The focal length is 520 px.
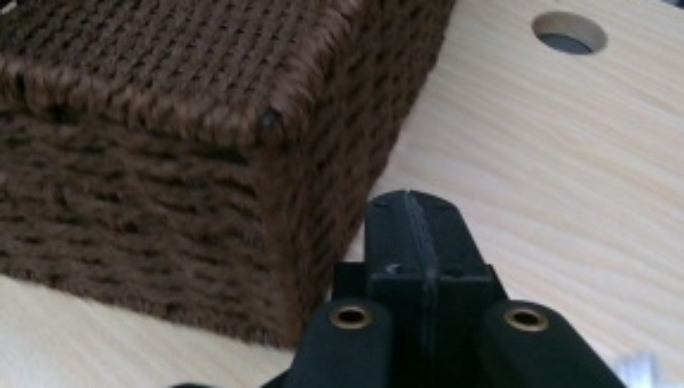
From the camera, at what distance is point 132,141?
130 mm

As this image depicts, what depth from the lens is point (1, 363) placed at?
19.6cm

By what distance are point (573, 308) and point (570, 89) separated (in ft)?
0.479

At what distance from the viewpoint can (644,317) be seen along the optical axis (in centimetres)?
21.2

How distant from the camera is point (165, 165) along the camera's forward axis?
133 mm

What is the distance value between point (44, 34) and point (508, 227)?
0.951 feet

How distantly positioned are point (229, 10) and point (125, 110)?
23.5cm

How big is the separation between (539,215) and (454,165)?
0.048 metres

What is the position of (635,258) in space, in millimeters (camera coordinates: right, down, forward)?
(133, 29, 230)

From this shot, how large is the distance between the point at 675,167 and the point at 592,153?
43 millimetres

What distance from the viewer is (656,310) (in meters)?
0.214

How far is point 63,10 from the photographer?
1.085 feet

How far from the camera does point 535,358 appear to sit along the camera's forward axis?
6.1 centimetres

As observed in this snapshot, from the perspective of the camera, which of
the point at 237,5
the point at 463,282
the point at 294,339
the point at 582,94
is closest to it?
the point at 463,282

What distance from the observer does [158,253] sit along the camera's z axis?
169 mm

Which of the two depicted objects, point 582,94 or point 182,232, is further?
point 582,94

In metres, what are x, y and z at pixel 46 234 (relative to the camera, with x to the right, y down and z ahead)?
(-0.102, 0.014, 0.180)

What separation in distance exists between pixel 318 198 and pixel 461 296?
0.093 meters

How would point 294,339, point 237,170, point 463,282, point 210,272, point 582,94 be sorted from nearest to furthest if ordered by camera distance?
point 463,282 → point 237,170 → point 210,272 → point 294,339 → point 582,94

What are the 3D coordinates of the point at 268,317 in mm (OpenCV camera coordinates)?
(-26, 43, 181)

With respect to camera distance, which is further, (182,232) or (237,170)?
(182,232)

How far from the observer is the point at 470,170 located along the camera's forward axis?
26.1cm

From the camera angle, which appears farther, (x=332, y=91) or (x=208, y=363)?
(x=208, y=363)
